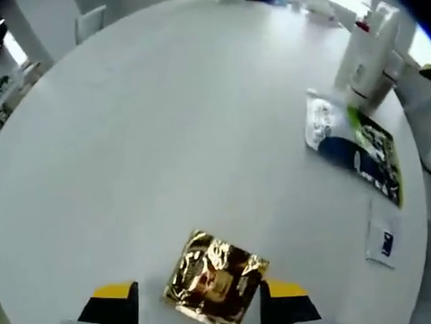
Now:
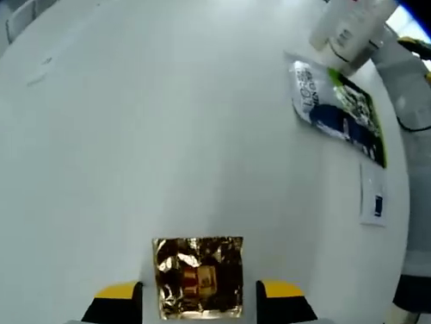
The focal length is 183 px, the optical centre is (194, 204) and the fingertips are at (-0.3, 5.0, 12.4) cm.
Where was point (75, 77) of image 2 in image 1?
[130, 90]
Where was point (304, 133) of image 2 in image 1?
[313, 163]
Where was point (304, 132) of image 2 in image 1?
[313, 162]
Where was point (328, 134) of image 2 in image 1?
[336, 165]
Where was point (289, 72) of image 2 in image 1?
[307, 108]
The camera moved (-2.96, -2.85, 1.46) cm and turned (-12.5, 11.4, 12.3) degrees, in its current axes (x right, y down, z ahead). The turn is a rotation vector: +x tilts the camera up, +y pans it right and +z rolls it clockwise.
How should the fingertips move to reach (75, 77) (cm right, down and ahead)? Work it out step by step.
Match in image 1: (130, 90)
Lens distortion: too large to triangulate
Estimated depth ≈ 13.4 cm
Right of the camera ≈ -13.5 cm
Down from the camera ≈ -14.4 cm
Offset = (right, down, depth) − fingertips = (-13.5, -14.4, 13.4) − (-0.3, 5.0, 12.4) = (-13.2, -19.4, 1.0) cm
Between the fingers? no
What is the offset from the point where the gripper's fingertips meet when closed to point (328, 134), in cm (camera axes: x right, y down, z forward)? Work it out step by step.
Match in image 1: (336, 165)
Lens distortion: large, but it mostly cancels out here
Without the rotation = (336, 165) rotated by (12.5, -11.4, -12.3) degrees = (279, 103)
Disparity in x = 279 − 328 = -49 px
Pixels from centre = 279 − 194 = 85 px
Depth = (focal length × move right − pixels from centre × move ahead) ÷ disparity = (183 × (-2.96) − 85 × 1.46) ÷ (-49) = (-541.68 − 124.1) ÷ (-49) = -665.78 ÷ (-49) = 13.6 cm
Right of the camera ≈ 13.4 cm
Down from the camera ≈ -7.0 cm
Offset = (right, down, depth) − fingertips = (13.4, -7.0, 13.6) − (-0.3, 5.0, 12.4) = (13.7, -12.0, 1.2) cm
Between the fingers? no
